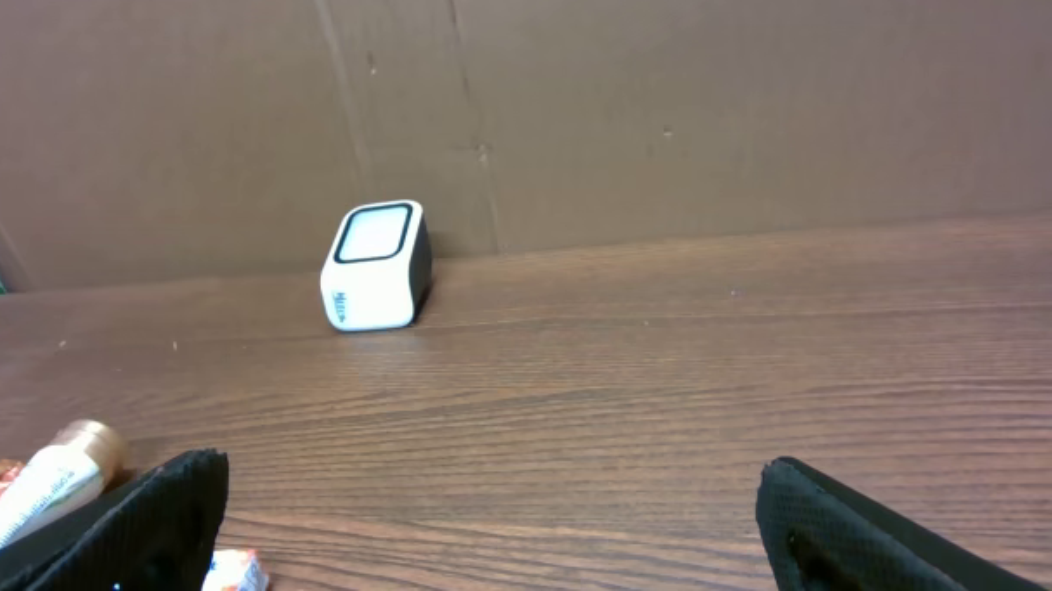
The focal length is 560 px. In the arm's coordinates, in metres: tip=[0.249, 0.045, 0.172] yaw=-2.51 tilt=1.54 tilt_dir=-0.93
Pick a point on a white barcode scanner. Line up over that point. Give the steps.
White barcode scanner: pixel (376, 276)
Spot straight below the gripper: below the picture
Error right in the picture ≈ -0.135 m
Error up in the picture ≈ 0.393 m
Picture right, in the arm's axes = (cos(yaw), sin(yaw)) = (cos(-2.51), sin(-2.51)) = (-0.807, -0.590)
Picture up, in the arm's axes = (-sin(yaw), cos(yaw)) = (0.590, -0.807)
Move = error right × picture right + error up × picture up = -0.135 × (-0.807, -0.590) + 0.393 × (0.590, -0.807) = (0.341, -0.238) m
New position = tip + move = (0.249, 0.045) + (0.341, -0.238) = (0.590, -0.193) m
Distance to move = √(0.341² + (-0.238)²) = 0.416 m
Lined up to begin with (within 0.02 m)? 0.416 ≥ 0.02, so no
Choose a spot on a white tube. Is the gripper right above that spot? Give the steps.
White tube: pixel (64, 477)
Spot straight below the gripper: below the picture
Error right in the picture ≈ -0.304 m
Error up in the picture ≈ 0.188 m
Picture right, in the arm's axes = (cos(yaw), sin(yaw)) = (cos(-2.51), sin(-2.51)) = (-0.807, -0.590)
Picture up, in the arm's axes = (-sin(yaw), cos(yaw)) = (0.590, -0.807)
Move = error right × picture right + error up × picture up = -0.304 × (-0.807, -0.590) + 0.188 × (0.590, -0.807) = (0.356, 0.028) m
New position = tip + move = (0.249, 0.045) + (0.356, 0.028) = (0.605, 0.073) m
Distance to move = √(0.356² + 0.028²) = 0.357 m
Lined up (within 0.02 m)? 0.357 ≥ 0.02, so no
